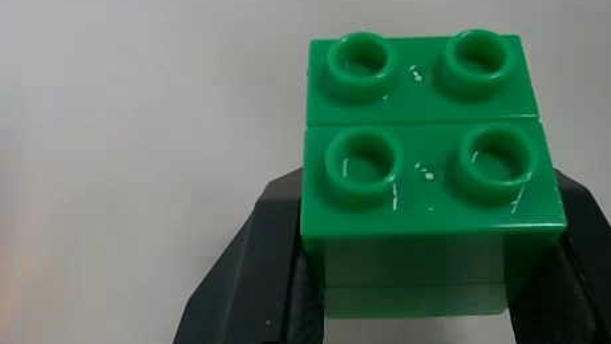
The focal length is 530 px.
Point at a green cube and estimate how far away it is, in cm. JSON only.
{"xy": [433, 215], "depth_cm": 6.8}
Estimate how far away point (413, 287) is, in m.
0.081
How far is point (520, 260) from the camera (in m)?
0.075
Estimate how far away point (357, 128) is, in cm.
7.2
